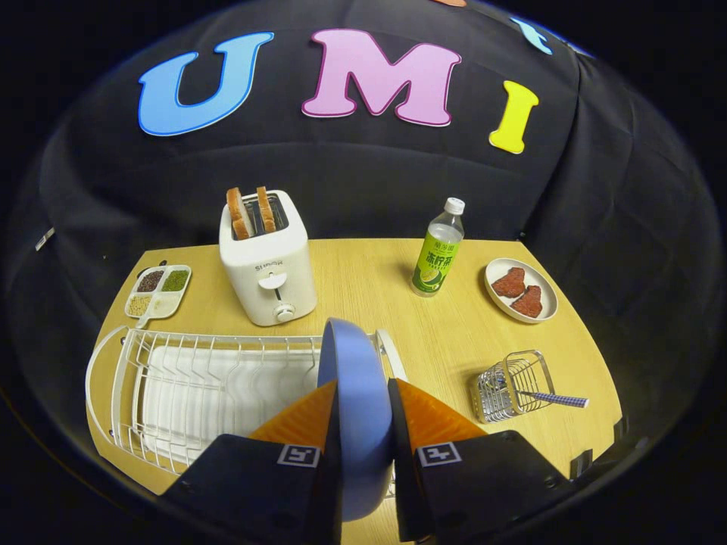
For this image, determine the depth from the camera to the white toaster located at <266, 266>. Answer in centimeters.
29.1
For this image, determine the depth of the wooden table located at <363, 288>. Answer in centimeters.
47.0
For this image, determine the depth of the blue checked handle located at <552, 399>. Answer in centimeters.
20.7
